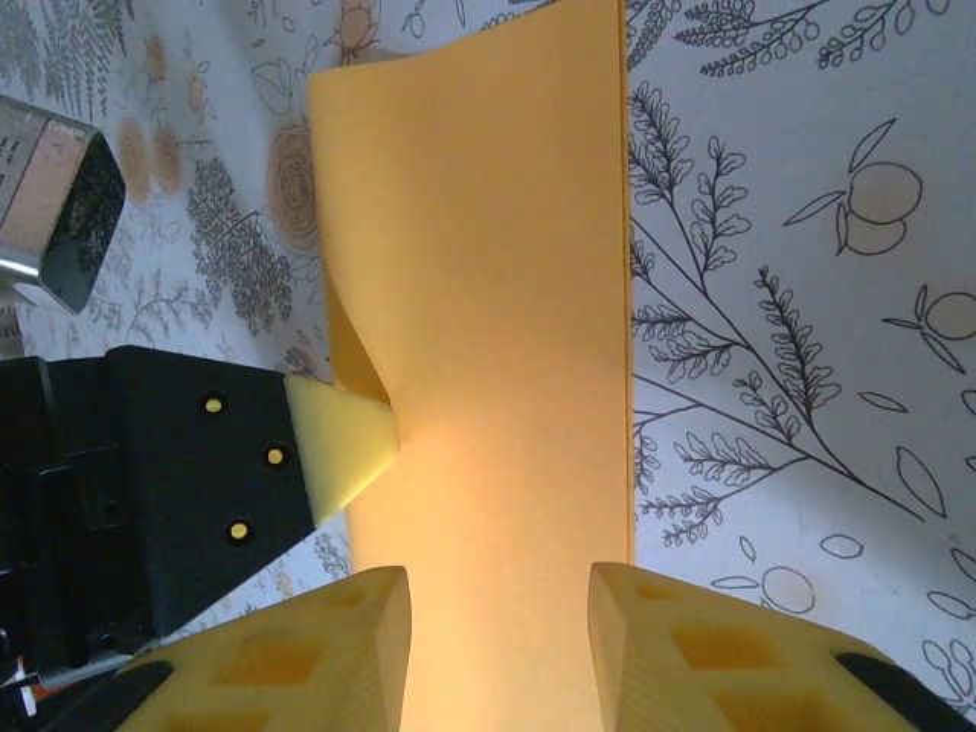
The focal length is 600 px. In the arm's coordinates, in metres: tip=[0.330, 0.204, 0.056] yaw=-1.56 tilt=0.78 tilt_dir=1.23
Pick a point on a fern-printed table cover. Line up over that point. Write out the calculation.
Fern-printed table cover: pixel (801, 148)
Spot straight below the gripper: (642, 502)
Offset right in the image ≈ 0.028 m
Offset up in the image ≈ 0.068 m
Image right, in the arm's axes = (cos(yaw), sin(yaw)) = (cos(-1.56), sin(-1.56)) = (0.011, -1.000)
Image up, in the arm's axes = (-sin(yaw), cos(yaw)) = (1.000, 0.011)
Move = offset right * image right + offset up * image up = 0.028 * (0.011, -1.000) + 0.068 * (1.000, 0.011) = (0.068, -0.027) m
New position = tip + move = (0.330, 0.204) + (0.068, -0.027) = (0.398, 0.177) m
Distance to move = sqrt(0.068^2 + (-0.027)^2) = 0.073 m
Already lined up (within 0.02 m)? 0.073 >= 0.02, so no
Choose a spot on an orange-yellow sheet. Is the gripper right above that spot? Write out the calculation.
Orange-yellow sheet: pixel (473, 186)
Spot straight below the gripper: (642, 502)
Offset right in the image ≈ -0.044 m
Offset up in the image ≈ 0.067 m
Image right, in the arm's axes = (cos(yaw), sin(yaw)) = (cos(-1.56), sin(-1.56)) = (0.011, -1.000)
Image up, in the arm's axes = (-sin(yaw), cos(yaw)) = (1.000, 0.011)
Move = offset right * image right + offset up * image up = -0.044 * (0.011, -1.000) + 0.067 * (1.000, 0.011) = (0.067, 0.045) m
New position = tip + move = (0.330, 0.204) + (0.067, 0.045) = (0.397, 0.249) m
Distance to move = sqrt(0.067^2 + 0.045^2) = 0.081 m
Lined up (within 0.02 m)? 0.081 >= 0.02, so no
